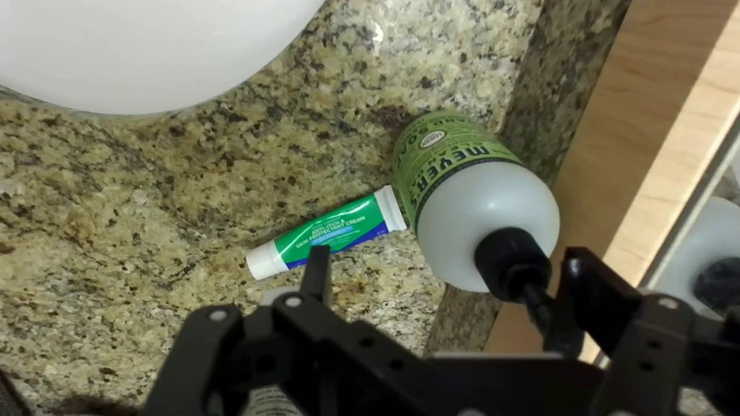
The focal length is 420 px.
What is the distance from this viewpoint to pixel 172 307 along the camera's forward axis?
33.4cm

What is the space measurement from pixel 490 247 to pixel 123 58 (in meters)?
0.242

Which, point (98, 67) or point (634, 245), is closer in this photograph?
point (634, 245)

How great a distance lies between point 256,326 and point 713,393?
124 millimetres

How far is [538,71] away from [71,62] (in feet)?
0.930

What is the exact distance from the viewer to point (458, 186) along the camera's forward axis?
187 mm

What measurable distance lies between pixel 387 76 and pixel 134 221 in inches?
7.93

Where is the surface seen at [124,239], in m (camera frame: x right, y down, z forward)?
(-0.176, 0.021, 0.303)

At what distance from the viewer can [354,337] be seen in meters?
0.092

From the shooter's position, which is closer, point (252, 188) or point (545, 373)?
point (545, 373)

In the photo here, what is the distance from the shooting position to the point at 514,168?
18.9 centimetres

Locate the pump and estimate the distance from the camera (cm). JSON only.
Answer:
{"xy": [513, 263], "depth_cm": 16.2}

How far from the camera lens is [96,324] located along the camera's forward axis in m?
0.335

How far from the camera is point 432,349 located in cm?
37.0

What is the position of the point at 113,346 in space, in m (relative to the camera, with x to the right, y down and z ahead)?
(-0.209, 0.112, 0.346)

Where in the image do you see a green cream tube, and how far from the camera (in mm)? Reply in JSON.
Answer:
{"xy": [333, 234], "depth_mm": 309}

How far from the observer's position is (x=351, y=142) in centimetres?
29.1

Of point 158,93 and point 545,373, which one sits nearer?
point 545,373

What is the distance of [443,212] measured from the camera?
0.615 ft
